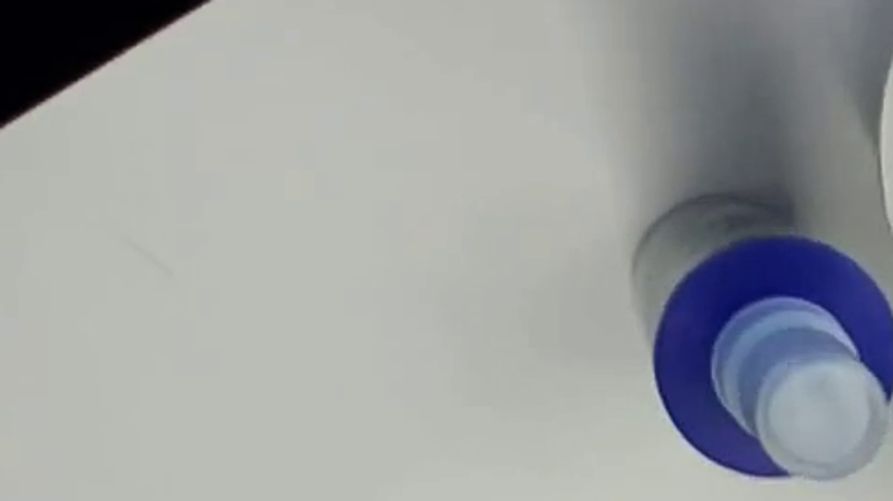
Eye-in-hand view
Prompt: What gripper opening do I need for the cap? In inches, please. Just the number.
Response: 0.9

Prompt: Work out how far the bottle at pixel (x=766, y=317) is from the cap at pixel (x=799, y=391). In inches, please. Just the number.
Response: 1.1

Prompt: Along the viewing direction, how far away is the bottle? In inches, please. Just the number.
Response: 10.4

